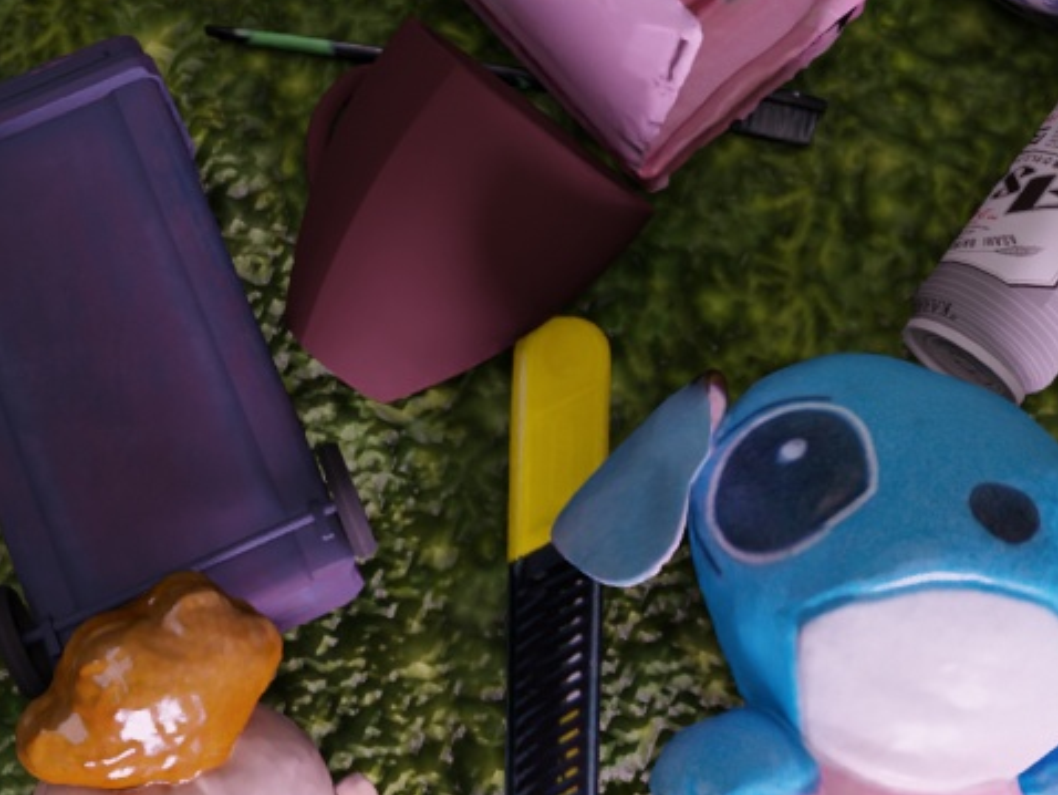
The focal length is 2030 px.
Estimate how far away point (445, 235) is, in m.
0.53
